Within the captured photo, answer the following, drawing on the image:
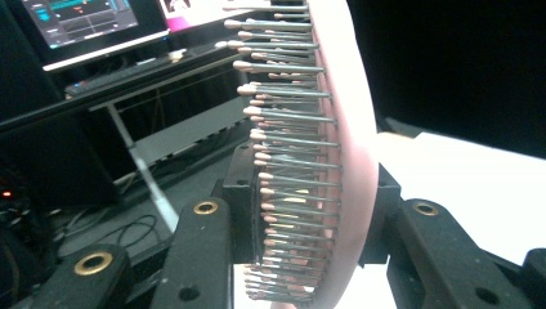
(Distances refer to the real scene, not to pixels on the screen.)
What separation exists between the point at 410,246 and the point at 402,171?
1.559 feet

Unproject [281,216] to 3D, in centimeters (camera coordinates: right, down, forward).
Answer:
(0.2, 1.8, 8.1)

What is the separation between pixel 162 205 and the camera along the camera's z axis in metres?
1.605

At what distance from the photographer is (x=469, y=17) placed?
2.360 feet

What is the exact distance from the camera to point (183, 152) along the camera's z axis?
2171 mm

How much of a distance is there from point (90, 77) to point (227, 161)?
92.6 centimetres

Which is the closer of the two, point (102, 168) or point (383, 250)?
point (383, 250)

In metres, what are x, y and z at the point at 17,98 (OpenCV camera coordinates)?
(-1.056, -0.233, 1.146)

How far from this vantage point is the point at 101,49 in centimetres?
127.5

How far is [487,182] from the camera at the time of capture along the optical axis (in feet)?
1.418

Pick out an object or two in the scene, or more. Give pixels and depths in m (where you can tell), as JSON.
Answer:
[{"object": "bristles", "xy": [290, 155]}, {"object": "lit monitor", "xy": [83, 22], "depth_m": 1.212}]

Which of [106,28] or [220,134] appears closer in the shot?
[106,28]

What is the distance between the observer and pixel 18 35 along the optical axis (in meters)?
1.063

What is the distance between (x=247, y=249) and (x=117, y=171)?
172.0 cm

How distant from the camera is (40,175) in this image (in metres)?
1.444

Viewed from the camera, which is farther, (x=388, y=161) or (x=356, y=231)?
(x=388, y=161)

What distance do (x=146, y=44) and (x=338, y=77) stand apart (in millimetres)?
1544

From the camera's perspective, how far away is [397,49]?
0.961m
